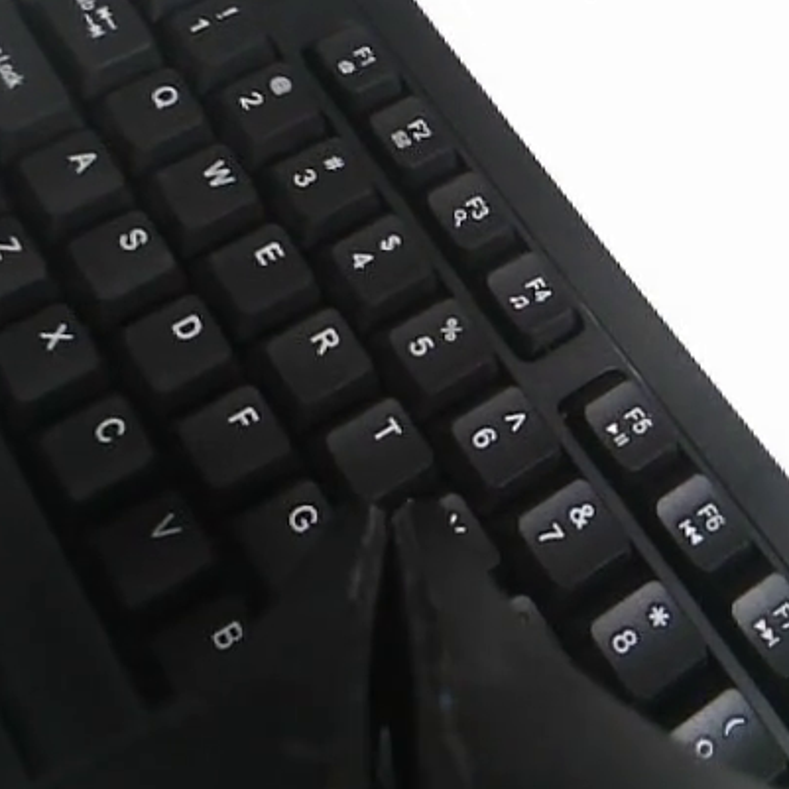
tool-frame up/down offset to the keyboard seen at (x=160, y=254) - Up by 1.2 inches.
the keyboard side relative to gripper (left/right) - Left.
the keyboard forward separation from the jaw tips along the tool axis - 2.4 inches.
